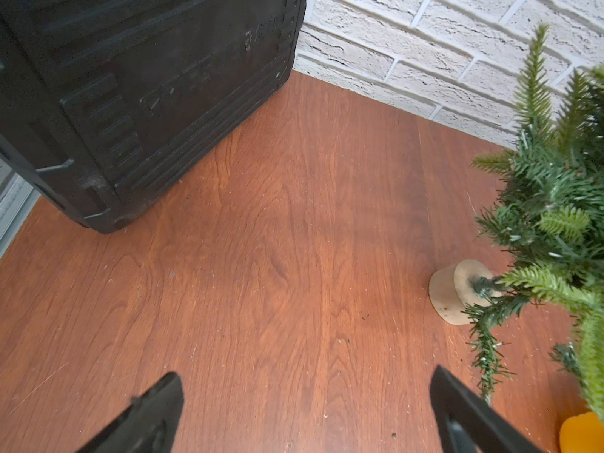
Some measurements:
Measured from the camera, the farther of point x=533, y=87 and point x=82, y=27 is point x=533, y=87.
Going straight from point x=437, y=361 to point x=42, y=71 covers 43.1 cm.
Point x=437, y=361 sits 31.6 cm from the camera.
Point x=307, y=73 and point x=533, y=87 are 39.2 cm apart.
